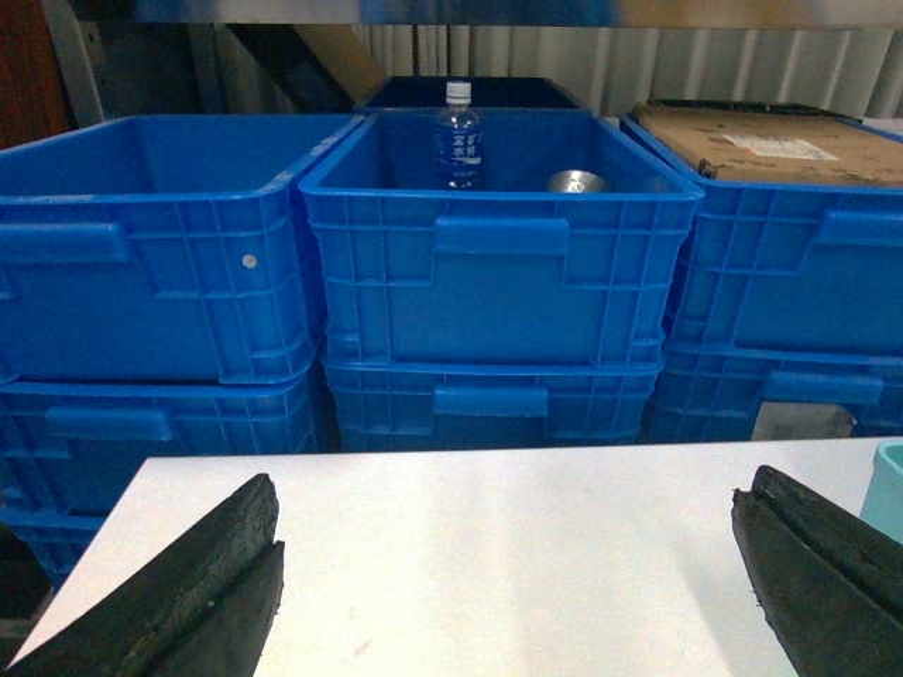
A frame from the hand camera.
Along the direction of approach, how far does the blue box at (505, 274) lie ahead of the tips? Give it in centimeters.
35.6 cm
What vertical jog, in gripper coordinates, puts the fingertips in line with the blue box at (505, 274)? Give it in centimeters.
down by 11.1 cm
